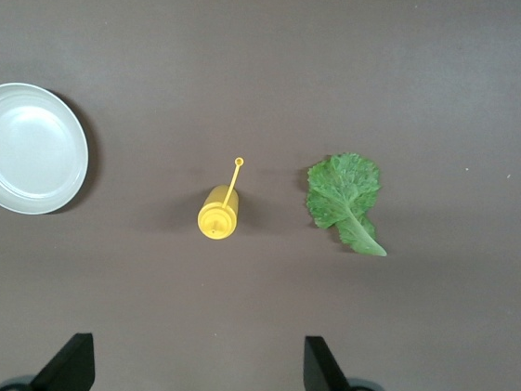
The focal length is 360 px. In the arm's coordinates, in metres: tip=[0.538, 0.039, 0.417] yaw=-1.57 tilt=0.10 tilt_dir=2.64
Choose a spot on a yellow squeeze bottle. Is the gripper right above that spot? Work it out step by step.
Yellow squeeze bottle: pixel (216, 220)
Where the gripper would land: (226, 217)
Error right in the picture: about -0.012 m
Error up in the picture: about -0.004 m
Picture right, in the arm's axes = (cos(yaw), sin(yaw)) = (cos(-1.57), sin(-1.57)) = (0.001, -1.000)
Picture up, in the arm's axes = (-sin(yaw), cos(yaw)) = (1.000, 0.001)
Move = error right * picture right + error up * picture up = -0.012 * (0.001, -1.000) + (-0.004) * (1.000, 0.001) = (-0.004, 0.012) m
Goal = tip + move = (0.538, 0.039) + (-0.004, 0.012) = (0.534, 0.051) m
Distance to move = sqrt((-0.004)^2 + 0.012^2) = 0.013 m
Lined up (within 0.02 m)? 0.013 < 0.02, so yes
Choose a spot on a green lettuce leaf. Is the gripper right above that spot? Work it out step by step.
Green lettuce leaf: pixel (345, 186)
Where the gripper would land: (226, 217)
Error right in the picture: about 0.174 m
Error up in the picture: about 0.020 m
Picture right, in the arm's axes = (cos(yaw), sin(yaw)) = (cos(-1.57), sin(-1.57)) = (0.001, -1.000)
Picture up, in the arm's axes = (-sin(yaw), cos(yaw)) = (1.000, 0.001)
Move = error right * picture right + error up * picture up = 0.174 * (0.001, -1.000) + 0.020 * (1.000, 0.001) = (0.020, -0.174) m
Goal = tip + move = (0.538, 0.039) + (0.020, -0.174) = (0.558, -0.135) m
Distance to move = sqrt(0.020^2 + (-0.174)^2) = 0.175 m
Lined up (within 0.02 m)? 0.175 >= 0.02, so no
